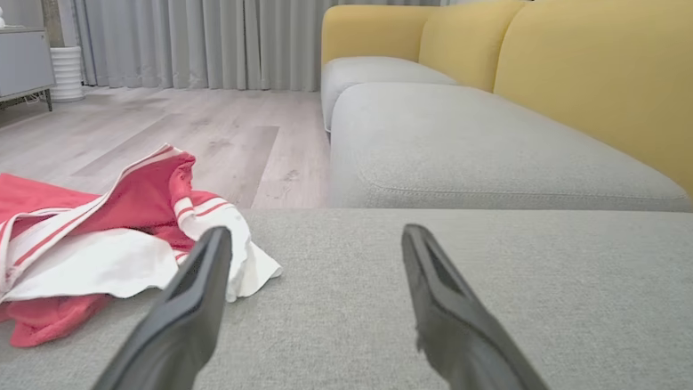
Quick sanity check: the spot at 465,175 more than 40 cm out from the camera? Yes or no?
Yes.
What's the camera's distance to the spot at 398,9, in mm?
2836 mm, roughly.
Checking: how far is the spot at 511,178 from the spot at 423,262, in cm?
roughly 65.5 cm
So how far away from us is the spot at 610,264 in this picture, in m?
Depth: 0.374 m.
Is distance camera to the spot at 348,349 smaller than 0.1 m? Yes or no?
No.
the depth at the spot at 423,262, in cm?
Its depth is about 9.8 cm.
